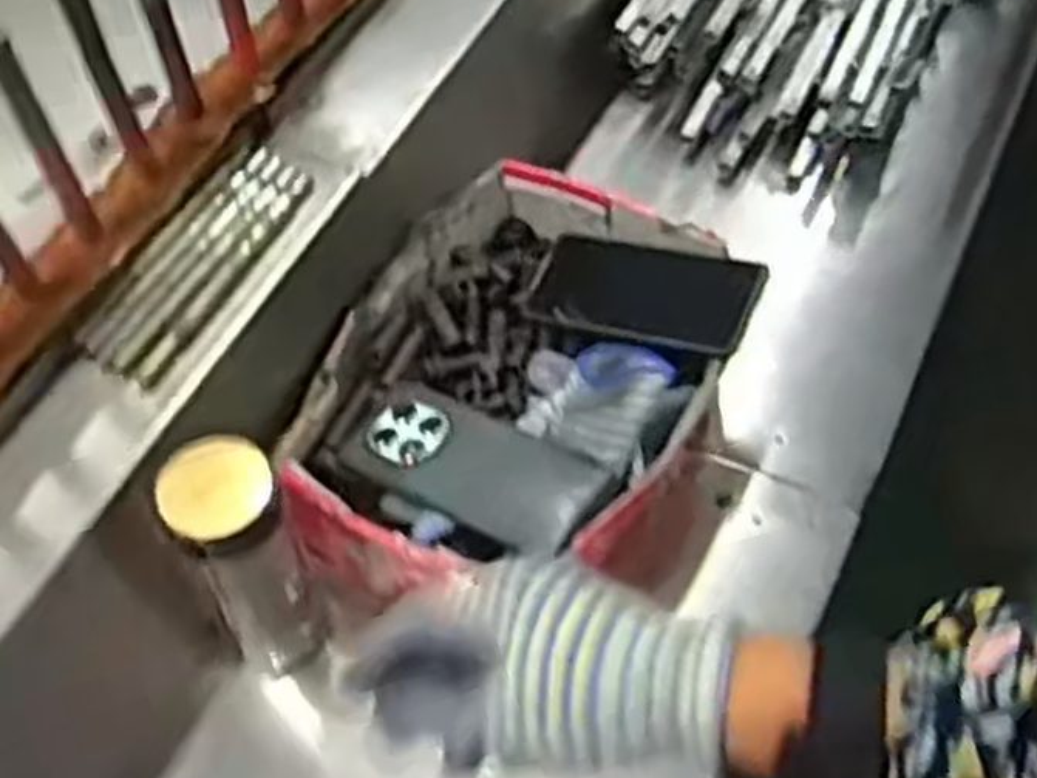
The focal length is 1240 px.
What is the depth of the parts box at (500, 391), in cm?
81.6
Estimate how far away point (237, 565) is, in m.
0.684
